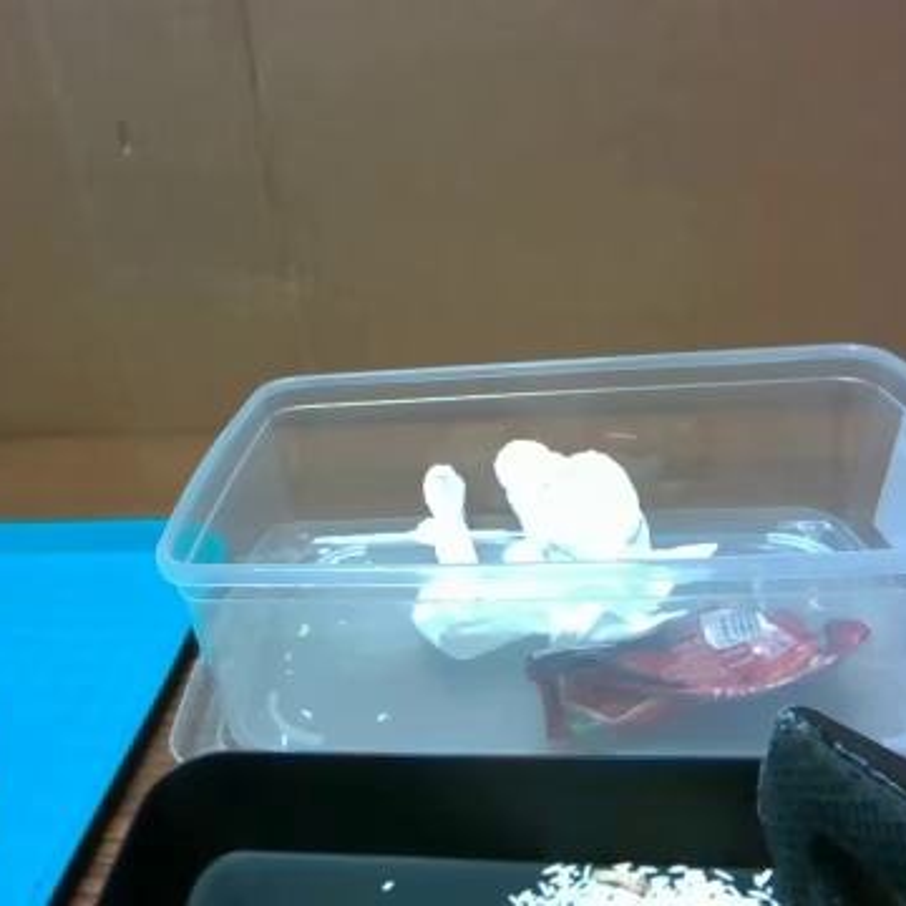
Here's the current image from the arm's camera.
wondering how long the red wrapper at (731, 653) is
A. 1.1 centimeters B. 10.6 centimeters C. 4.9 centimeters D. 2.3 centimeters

B. 10.6 centimeters

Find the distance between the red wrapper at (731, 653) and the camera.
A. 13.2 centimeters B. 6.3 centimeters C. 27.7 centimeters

C. 27.7 centimeters

